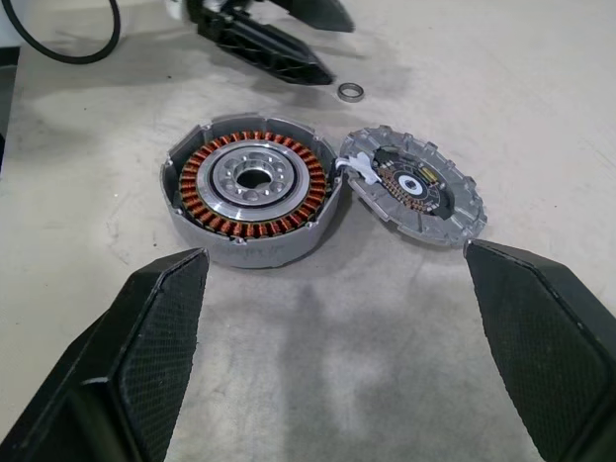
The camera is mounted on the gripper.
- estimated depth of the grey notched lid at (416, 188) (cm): 22.6
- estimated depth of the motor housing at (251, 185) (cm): 21.6
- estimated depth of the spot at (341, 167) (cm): 21.2
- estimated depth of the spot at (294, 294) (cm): 19.1
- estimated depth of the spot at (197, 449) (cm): 14.7
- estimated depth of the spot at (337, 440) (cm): 15.4
